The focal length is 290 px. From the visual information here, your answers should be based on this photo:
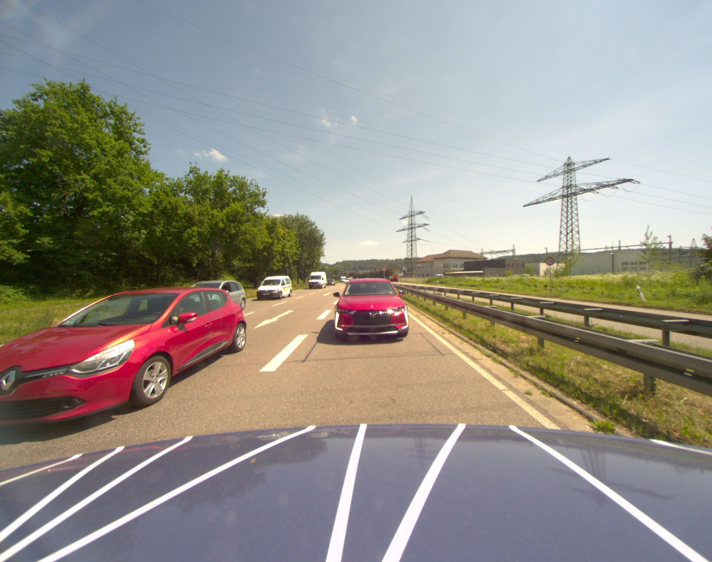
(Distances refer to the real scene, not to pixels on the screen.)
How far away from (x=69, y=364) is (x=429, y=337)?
6.82m

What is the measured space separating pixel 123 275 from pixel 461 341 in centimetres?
3044

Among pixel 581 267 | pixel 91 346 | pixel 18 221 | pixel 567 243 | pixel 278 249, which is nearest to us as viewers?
pixel 91 346

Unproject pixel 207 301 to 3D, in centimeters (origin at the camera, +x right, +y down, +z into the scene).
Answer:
(-279, 38, 558)

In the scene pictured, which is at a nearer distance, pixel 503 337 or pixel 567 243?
pixel 503 337

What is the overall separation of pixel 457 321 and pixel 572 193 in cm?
5898

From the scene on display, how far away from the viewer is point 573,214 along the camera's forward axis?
52139mm

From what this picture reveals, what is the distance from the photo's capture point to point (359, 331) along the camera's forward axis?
21.8ft

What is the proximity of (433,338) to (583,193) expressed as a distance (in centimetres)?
6210

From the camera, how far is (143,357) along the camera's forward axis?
12.0ft

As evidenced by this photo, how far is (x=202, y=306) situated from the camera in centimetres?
527

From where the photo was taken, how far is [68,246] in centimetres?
1914

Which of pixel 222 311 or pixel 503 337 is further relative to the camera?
pixel 503 337

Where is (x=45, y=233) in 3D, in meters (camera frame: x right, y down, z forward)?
(-19.50, -2.98, 18.87)

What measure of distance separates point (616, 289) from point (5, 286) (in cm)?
4208

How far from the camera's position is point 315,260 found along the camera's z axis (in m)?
78.7

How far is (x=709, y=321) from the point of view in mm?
11314

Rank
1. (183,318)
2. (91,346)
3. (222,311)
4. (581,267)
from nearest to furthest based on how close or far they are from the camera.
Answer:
(91,346) → (183,318) → (222,311) → (581,267)

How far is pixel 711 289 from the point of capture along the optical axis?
14060 mm

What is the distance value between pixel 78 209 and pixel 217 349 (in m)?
22.3

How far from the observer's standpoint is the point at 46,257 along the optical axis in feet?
61.3

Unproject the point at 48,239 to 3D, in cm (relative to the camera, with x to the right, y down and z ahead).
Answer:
(-1799, -246, 1753)

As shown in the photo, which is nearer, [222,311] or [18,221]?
[222,311]
